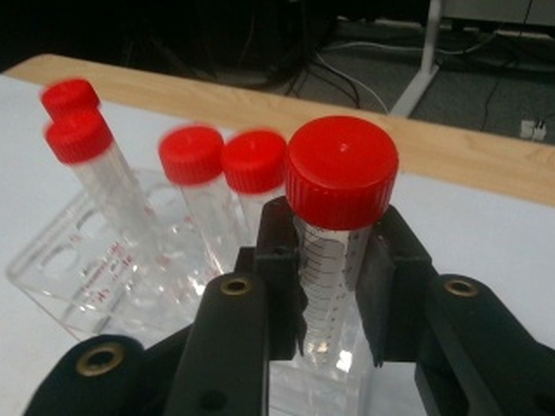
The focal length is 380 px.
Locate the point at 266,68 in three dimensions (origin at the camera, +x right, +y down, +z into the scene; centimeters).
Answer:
(-4.6, -59.0, 159.2)

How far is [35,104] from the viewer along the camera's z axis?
17.20 inches

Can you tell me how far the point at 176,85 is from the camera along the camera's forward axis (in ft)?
1.538

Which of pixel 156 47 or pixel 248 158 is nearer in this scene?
pixel 248 158

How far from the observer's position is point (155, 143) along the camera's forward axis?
1.150 feet

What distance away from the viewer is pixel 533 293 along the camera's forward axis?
0.664 feet

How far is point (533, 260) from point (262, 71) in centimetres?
154.4

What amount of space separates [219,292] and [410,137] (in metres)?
0.309

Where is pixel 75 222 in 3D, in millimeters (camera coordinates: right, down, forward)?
(-96, 7, 183)

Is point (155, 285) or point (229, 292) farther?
point (155, 285)

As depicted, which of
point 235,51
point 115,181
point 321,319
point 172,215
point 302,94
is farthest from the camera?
point 302,94

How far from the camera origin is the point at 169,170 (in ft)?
0.389

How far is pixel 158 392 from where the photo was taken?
6.3cm

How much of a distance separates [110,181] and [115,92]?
38.0 centimetres

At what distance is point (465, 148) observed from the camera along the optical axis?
31.9cm

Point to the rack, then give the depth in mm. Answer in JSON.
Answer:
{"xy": [78, 278], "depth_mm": 162}

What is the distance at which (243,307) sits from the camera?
0.065m

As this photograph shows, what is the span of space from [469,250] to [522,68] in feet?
5.503
